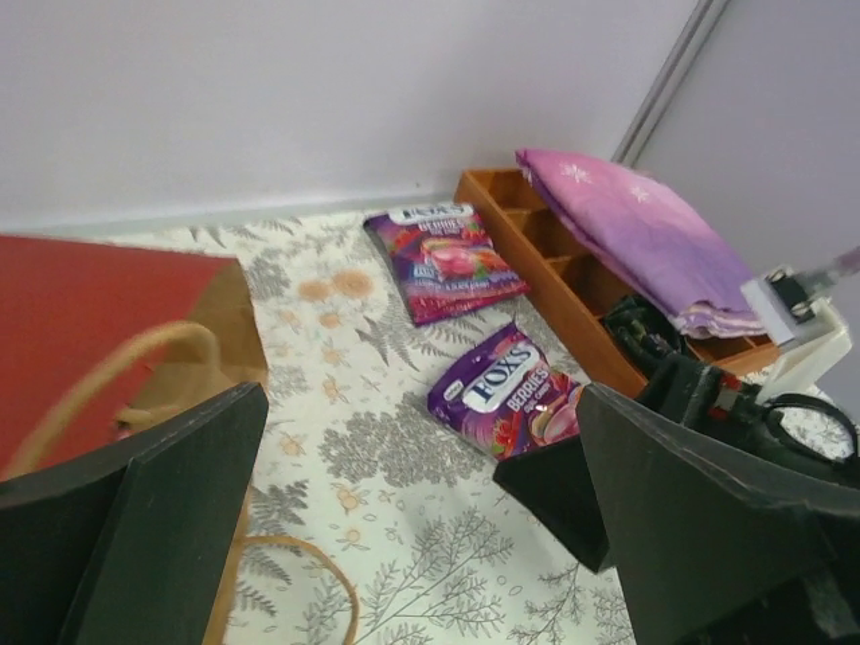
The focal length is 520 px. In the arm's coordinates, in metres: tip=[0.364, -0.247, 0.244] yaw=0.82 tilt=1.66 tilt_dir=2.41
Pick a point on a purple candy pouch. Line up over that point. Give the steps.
Purple candy pouch: pixel (503, 397)
Spot straight below the gripper: (316, 630)
Gap right in the picture ≈ 0.124 m
Gap up in the picture ≈ 0.176 m
Picture right, in the arm's axes = (cos(yaw), sin(yaw)) = (cos(0.82), sin(0.82)) = (0.682, 0.731)
Picture up, in the arm's axes = (-sin(yaw), cos(yaw)) = (-0.731, 0.682)
Move = gap right × picture right + gap up × picture up = 0.124 × (0.682, 0.731) + 0.176 × (-0.731, 0.682) = (-0.044, 0.211) m
Target = tip + move = (0.364, -0.247) + (-0.044, 0.211) = (0.320, -0.036) m
Distance to move = √((-0.044)² + 0.211²) = 0.216 m
Lined up to begin with (within 0.02 m)? 0.216 ≥ 0.02, so no
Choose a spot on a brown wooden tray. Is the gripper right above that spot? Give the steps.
Brown wooden tray: pixel (562, 294)
Spot straight below the gripper: (316, 630)
Gap right in the picture ≈ 0.195 m
Gap up in the picture ≈ 0.306 m
Picture right, in the arm's axes = (cos(yaw), sin(yaw)) = (cos(0.82), sin(0.82)) = (0.682, 0.731)
Picture up, in the arm's axes = (-sin(yaw), cos(yaw)) = (-0.731, 0.682)
Move = gap right × picture right + gap up × picture up = 0.195 × (0.682, 0.731) + 0.306 × (-0.731, 0.682) = (-0.091, 0.351) m
Target = tip + move = (0.364, -0.247) + (-0.091, 0.351) = (0.273, 0.104) m
Distance to move = √((-0.091)² + 0.351²) = 0.363 m
Lined up (within 0.02 m)? 0.363 ≥ 0.02, so no
